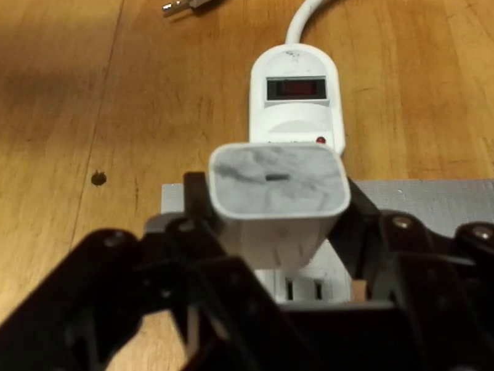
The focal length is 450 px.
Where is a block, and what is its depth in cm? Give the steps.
Location: (278, 184)
Endpoints: (212, 207), (348, 207)
Span in the image = 348 - 212 = 136 px
Physical span ≈ 4.2 cm
Distance from the camera = focal length * physical span / span in the image = 450 * 4.2 / 136 = 13.9 cm
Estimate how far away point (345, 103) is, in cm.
28.1
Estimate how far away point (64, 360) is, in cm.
8.0
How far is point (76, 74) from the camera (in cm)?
31.9
